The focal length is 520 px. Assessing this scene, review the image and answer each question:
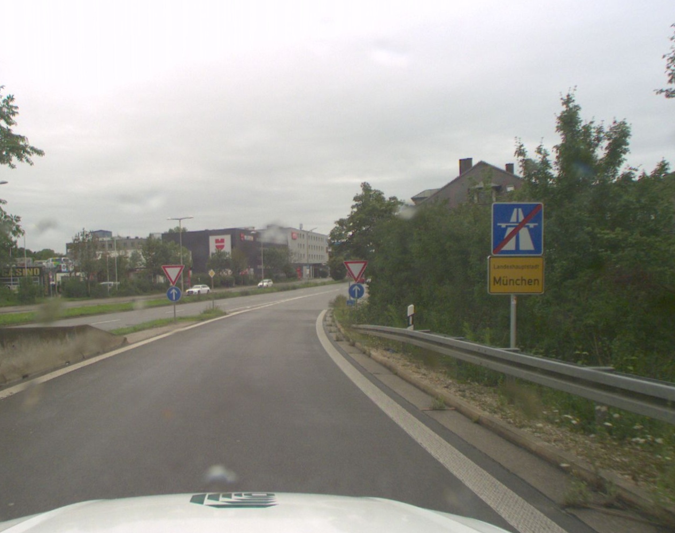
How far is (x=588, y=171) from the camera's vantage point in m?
10.9

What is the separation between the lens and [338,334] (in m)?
17.8

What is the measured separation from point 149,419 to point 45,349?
5.30m

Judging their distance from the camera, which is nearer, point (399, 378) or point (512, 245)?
point (512, 245)

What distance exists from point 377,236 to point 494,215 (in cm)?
1344

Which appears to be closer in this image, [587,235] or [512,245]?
[512,245]

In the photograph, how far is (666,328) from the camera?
9.60 meters

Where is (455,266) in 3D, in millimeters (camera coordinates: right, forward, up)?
(3011, 15324, -29)

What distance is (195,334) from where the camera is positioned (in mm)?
18899

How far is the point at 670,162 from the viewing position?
37.1ft

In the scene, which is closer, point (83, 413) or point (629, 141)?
point (83, 413)

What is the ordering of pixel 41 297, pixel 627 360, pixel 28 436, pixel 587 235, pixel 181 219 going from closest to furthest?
pixel 28 436, pixel 627 360, pixel 587 235, pixel 181 219, pixel 41 297

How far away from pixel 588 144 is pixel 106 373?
9.93 m

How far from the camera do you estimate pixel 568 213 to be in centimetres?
1118

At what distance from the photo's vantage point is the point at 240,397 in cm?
754

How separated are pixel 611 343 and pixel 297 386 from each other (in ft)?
16.1

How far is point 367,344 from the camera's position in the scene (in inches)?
600

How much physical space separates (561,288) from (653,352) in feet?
6.80

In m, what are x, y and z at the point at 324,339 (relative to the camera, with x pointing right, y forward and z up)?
(-0.58, 17.60, -2.44)

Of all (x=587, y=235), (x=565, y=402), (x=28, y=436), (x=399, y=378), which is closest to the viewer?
(x=28, y=436)

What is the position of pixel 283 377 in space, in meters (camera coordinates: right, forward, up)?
(-1.07, 9.57, -2.05)

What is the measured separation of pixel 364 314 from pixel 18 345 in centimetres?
1319

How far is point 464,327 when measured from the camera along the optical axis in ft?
46.0
